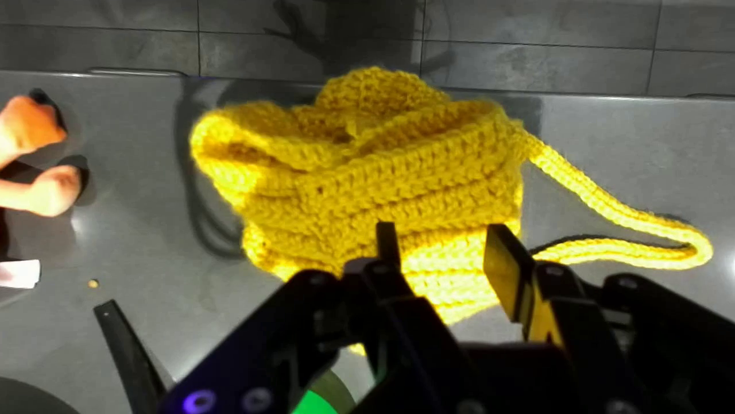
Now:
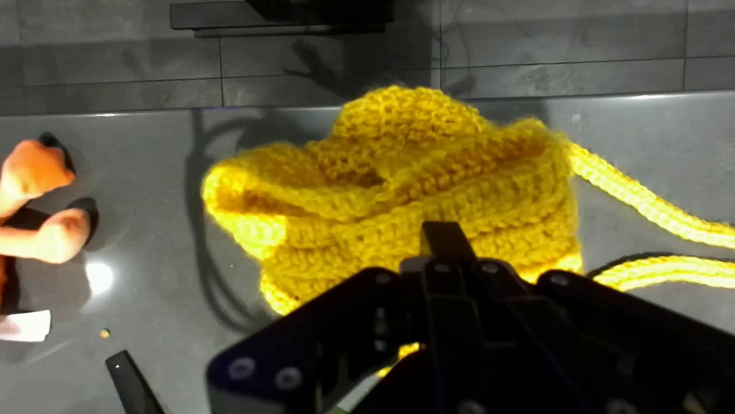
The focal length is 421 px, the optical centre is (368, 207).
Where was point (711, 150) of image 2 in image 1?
[647, 149]
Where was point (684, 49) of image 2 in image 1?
[654, 41]
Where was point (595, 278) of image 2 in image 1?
[540, 254]
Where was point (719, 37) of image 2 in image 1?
[687, 31]
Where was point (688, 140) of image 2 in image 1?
[629, 139]
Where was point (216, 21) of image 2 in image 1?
out of view
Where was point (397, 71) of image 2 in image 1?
[379, 40]
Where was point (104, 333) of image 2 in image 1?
[93, 284]
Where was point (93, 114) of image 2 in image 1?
[81, 74]
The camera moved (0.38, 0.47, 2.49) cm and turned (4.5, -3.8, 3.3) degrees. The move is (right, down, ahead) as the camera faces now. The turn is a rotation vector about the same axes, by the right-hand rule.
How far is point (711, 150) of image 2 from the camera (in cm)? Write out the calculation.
Same point in image 1: (647, 149)
Lens distortion: small
Corrected for the turn = (647, 149) rotated by (-4.5, 3.8, -3.3) degrees = (683, 163)
Parallax in x = 683 − 711 = -28 px
Pixels from centre = 683 − 368 = 315 px
Depth = (focal length × move right − pixels from centre × move ahead) / parallax = (421 × 0.38 − 315 × 2.49) / (-28) = (159.98 − 784.35) / (-28) = -624.37 / (-28) = 22.3 cm
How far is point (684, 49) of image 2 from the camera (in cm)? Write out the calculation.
Same point in image 1: (654, 41)
Lens distortion: small
Corrected for the turn = (654, 41) rotated by (-4.5, 3.8, -3.3) degrees = (678, 54)
Parallax in x = 678 − 684 = -6 px, too small to triangulate
Depth ≈ 108.8 cm
